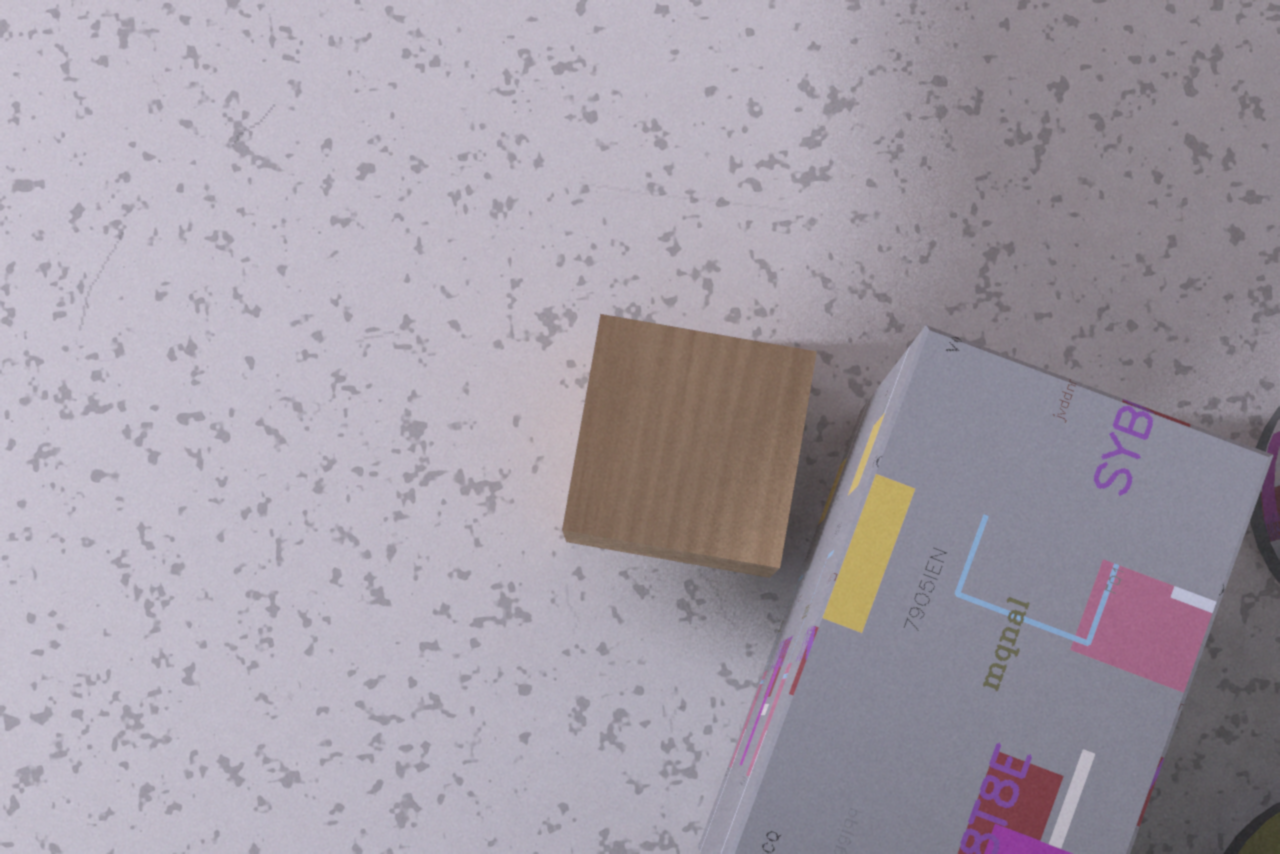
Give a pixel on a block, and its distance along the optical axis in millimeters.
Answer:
(688, 446), 646 millimeters

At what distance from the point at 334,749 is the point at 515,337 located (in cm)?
10.1

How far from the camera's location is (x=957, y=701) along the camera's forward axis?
535mm

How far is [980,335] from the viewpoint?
0.696m

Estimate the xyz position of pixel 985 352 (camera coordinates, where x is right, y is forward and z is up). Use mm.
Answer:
(61, 541, 13)

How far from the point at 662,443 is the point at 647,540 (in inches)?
0.81

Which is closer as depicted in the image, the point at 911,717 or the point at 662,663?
the point at 911,717

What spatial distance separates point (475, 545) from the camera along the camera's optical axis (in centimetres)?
69.1

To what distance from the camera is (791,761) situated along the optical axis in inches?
21.03

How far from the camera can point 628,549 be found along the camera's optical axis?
675 millimetres

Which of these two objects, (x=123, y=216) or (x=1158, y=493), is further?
(x=123, y=216)

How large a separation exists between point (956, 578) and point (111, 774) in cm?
23.3

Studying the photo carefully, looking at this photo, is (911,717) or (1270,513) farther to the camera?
(1270,513)

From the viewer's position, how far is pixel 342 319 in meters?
0.695

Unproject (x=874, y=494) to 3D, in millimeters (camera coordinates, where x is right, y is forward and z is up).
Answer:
(41, 538, -12)

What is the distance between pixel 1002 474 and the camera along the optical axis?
539 millimetres

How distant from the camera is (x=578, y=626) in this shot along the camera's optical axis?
2.261ft

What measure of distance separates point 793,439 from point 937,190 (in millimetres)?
84
